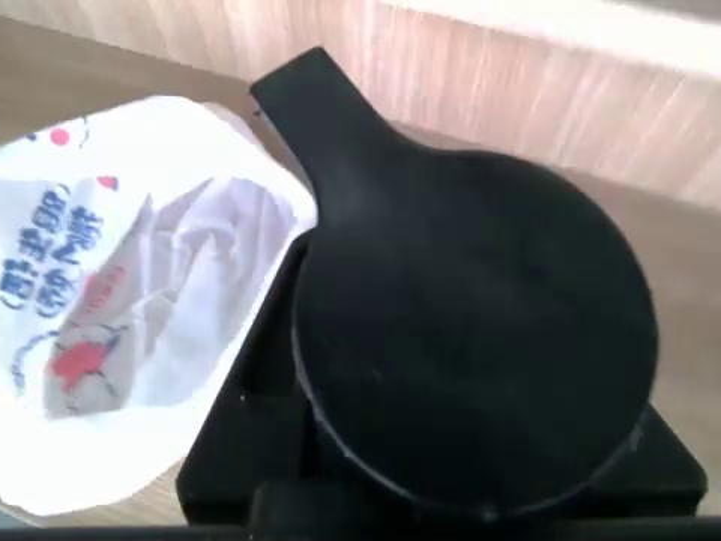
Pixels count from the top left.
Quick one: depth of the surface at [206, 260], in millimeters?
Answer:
It's roughly 442 millimeters from the lens.
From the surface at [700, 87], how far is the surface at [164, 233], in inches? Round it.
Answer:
About 19 inches.
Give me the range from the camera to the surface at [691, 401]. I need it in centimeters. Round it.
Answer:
Approximately 41 centimeters.
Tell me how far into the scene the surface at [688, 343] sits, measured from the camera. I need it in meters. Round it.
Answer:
0.43 meters or so.
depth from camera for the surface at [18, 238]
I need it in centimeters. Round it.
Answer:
About 39 centimeters.
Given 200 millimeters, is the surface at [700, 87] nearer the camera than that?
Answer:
no
